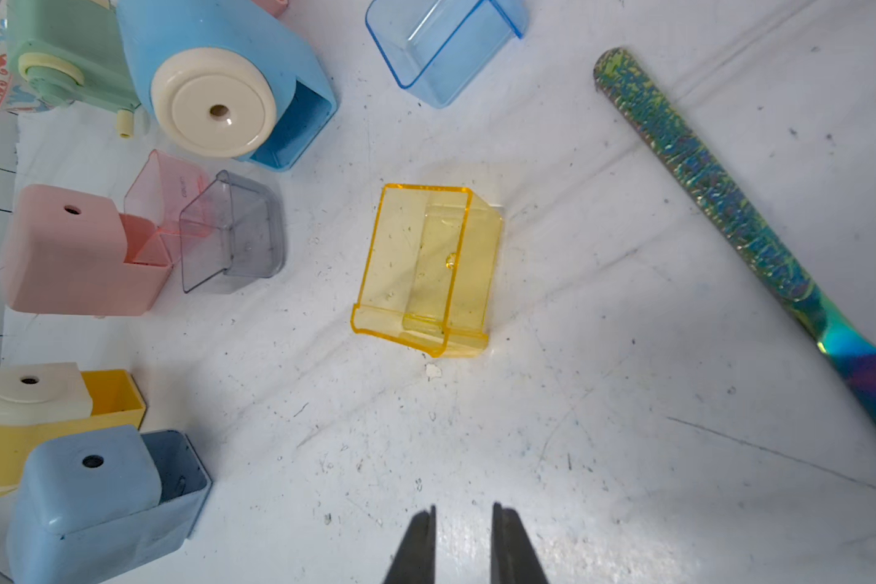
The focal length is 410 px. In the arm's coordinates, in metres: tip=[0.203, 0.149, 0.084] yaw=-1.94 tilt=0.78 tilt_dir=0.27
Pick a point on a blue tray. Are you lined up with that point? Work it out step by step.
Blue tray: at (446, 11)
Going straight down, the gripper lands at: (564, 464)
Error right in the picture: about -0.051 m
Error up in the picture: about 0.193 m
Picture right, in the arm's axes = (cos(yaw), sin(yaw)) = (cos(-1.94), sin(-1.94)) = (-0.361, -0.933)
Picture up, in the arm's axes = (-sin(yaw), cos(yaw)) = (0.933, -0.361)
Move = error right * picture right + error up * picture up = -0.051 * (-0.361, -0.933) + 0.193 * (0.933, -0.361) = (0.198, -0.022) m
New position = tip + move = (0.203, 0.149) + (0.198, -0.022) = (0.401, 0.127) m
Length of the move = sqrt(0.198^2 + (-0.022)^2) = 0.199 m
Lined up (within 0.02 m)? 0.199 >= 0.02, so no
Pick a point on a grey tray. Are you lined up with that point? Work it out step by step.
Grey tray: at (231, 233)
Going straight down, the gripper lands at: (564, 464)
Error right in the picture: about -0.169 m
Error up in the picture: about 0.098 m
Picture right, in the arm's axes = (cos(yaw), sin(yaw)) = (cos(-1.94), sin(-1.94)) = (-0.361, -0.933)
Picture up, in the arm's axes = (-sin(yaw), cos(yaw)) = (0.933, -0.361)
Move = error right * picture right + error up * picture up = -0.169 * (-0.361, -0.933) + 0.098 * (0.933, -0.361) = (0.152, 0.122) m
New position = tip + move = (0.203, 0.149) + (0.152, 0.122) = (0.355, 0.271) m
Length of the move = sqrt(0.152^2 + 0.122^2) = 0.195 m
Lined up (within 0.02 m)? 0.195 >= 0.02, so no
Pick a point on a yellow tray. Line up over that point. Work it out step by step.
Yellow tray: at (426, 265)
Going straight down, the gripper lands at: (564, 464)
Error right in the picture: about -0.063 m
Error up in the picture: about 0.076 m
Picture right, in the arm's axes = (cos(yaw), sin(yaw)) = (cos(-1.94), sin(-1.94)) = (-0.361, -0.933)
Picture up, in the arm's axes = (-sin(yaw), cos(yaw)) = (0.933, -0.361)
Move = error right * picture right + error up * picture up = -0.063 * (-0.361, -0.933) + 0.076 * (0.933, -0.361) = (0.094, 0.031) m
New position = tip + move = (0.203, 0.149) + (0.094, 0.031) = (0.297, 0.180) m
Length of the move = sqrt(0.094^2 + 0.031^2) = 0.099 m
Lined up to begin with (within 0.02 m)? 0.099 >= 0.02, so no
